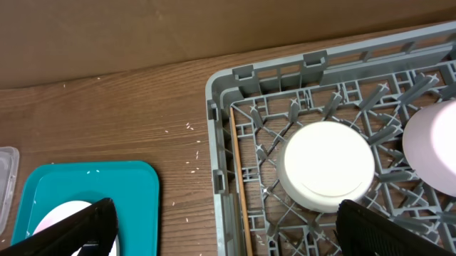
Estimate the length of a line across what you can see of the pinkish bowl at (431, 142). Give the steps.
Real size ≈ 9.4 cm
Edge pixels: (428, 106), (428, 185)
Size in pixels = 185 - 106 = 79 px
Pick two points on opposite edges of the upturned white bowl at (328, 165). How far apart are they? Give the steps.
Real size ≈ 9.9 cm
Edge pixels: (295, 132), (356, 200)
Size in pixels = √((356 - 295)² + (200 - 132)²) = 91 px
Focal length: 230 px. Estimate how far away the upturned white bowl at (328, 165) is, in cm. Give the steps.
Distance from the camera = focal length × real size / size in pixels = 230 × 9.9 / 91 = 25.0 cm
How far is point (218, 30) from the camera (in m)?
0.381
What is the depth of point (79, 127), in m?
0.491
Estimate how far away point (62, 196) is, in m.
0.450
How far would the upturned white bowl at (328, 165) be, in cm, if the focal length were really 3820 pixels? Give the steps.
Distance from the camera = focal length × real size / size in pixels = 3820 × 9.9 / 91 = 415.6 cm
